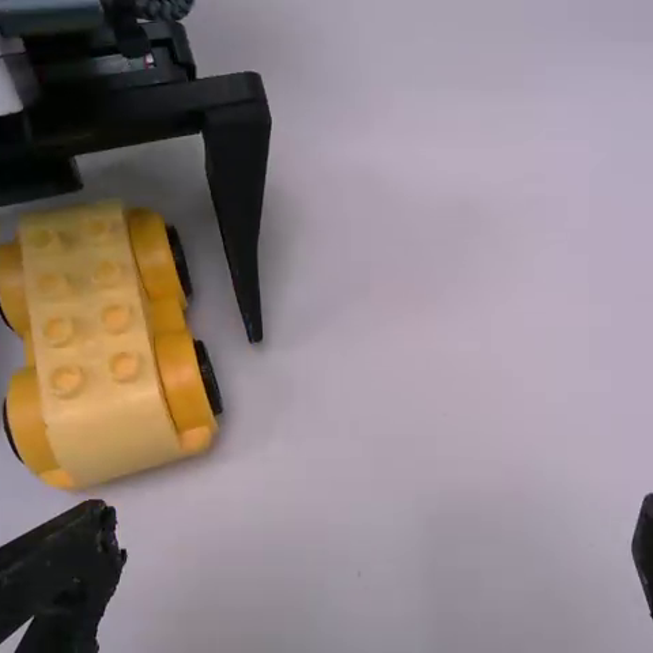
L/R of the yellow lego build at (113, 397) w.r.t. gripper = Left
